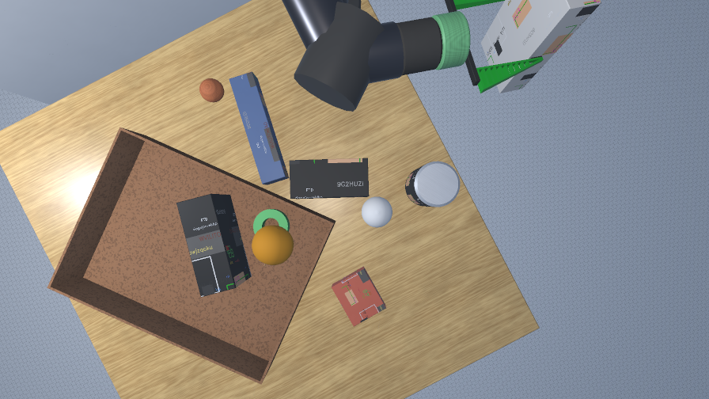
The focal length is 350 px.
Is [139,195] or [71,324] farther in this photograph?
[71,324]

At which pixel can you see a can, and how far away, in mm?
(433, 184), 560 mm

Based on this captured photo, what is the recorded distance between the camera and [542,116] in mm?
1496

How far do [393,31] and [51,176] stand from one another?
0.696m

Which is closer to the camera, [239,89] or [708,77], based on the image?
[239,89]

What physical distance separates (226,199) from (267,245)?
0.441 ft

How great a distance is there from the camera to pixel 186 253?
0.666m

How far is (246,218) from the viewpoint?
2.187ft

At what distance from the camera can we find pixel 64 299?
1.492 metres

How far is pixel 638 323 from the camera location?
4.889 ft

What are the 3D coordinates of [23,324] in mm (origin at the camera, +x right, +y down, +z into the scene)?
(-1413, 535, 1491)

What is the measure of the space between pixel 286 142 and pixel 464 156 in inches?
40.22

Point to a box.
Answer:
(532, 33)

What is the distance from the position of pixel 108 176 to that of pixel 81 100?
18.5 cm

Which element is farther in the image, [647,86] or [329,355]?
[647,86]

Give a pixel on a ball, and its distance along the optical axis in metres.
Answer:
[211, 90], 0.631 metres

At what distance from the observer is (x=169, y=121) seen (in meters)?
0.671

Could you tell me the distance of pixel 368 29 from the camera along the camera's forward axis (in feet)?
1.304

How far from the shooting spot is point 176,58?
0.672m

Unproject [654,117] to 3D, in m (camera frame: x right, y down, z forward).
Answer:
(1.282, -0.351, 1.496)
